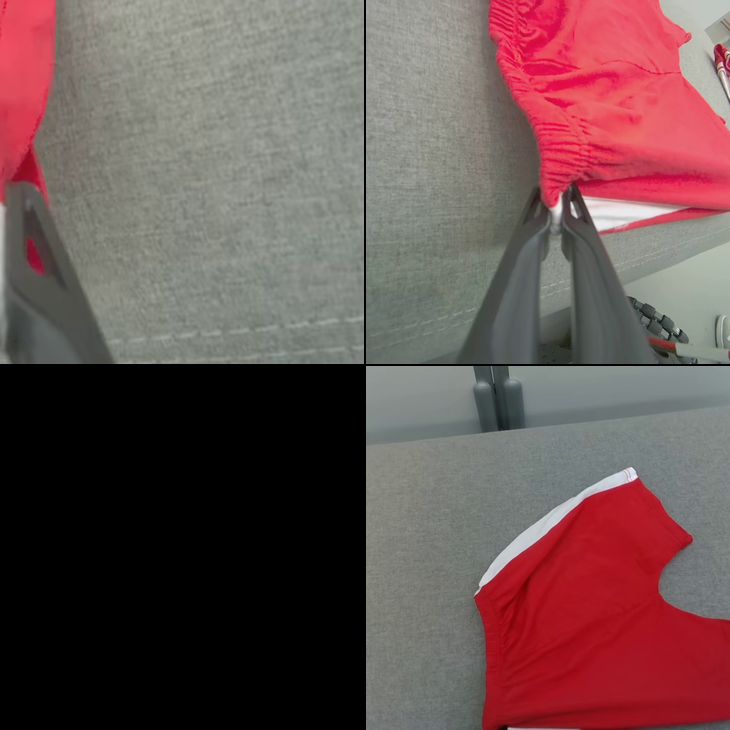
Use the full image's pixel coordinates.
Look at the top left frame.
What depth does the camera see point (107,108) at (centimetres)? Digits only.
16.1
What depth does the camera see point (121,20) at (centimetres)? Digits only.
16.5
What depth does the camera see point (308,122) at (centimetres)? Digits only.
15.3
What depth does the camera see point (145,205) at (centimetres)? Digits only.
15.7
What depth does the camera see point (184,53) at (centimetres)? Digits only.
16.0
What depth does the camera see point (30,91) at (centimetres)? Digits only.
14.8
